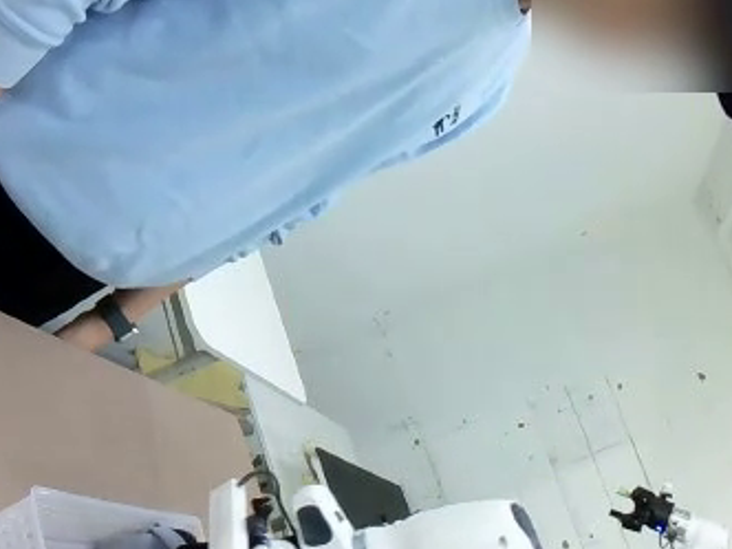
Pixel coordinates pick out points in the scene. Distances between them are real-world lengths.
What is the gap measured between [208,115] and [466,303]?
2855 millimetres

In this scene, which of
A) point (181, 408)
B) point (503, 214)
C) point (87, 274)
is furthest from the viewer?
point (503, 214)

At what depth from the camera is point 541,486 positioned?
3.064m

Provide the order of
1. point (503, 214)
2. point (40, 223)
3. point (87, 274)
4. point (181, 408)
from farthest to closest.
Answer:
point (503, 214) > point (181, 408) > point (87, 274) > point (40, 223)

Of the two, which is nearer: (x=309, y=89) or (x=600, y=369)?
(x=309, y=89)

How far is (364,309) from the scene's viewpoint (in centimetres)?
343.5

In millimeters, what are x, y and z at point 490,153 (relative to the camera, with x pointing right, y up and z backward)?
(453, 443, -2863)

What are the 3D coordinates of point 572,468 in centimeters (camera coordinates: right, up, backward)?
(83.5, -76.1, -306.6)

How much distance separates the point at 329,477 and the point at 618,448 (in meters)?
1.625

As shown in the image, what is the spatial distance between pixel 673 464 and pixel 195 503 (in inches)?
99.69

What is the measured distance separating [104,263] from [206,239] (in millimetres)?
103

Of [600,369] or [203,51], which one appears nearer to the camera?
[203,51]

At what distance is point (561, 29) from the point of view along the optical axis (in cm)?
67.6

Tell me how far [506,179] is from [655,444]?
120.5 cm

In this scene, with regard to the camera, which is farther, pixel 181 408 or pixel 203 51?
pixel 181 408

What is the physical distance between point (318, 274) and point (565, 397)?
1.126 metres

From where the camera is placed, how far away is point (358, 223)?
300.0 cm

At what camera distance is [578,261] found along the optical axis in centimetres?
341.6

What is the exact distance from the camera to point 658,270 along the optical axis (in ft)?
10.871

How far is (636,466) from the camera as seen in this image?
118.23 inches

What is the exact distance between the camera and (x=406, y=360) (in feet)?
11.194

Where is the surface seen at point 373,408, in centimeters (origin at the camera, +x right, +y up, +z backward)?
(3.6, -56.8, -335.3)

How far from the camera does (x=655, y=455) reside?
2.998 metres
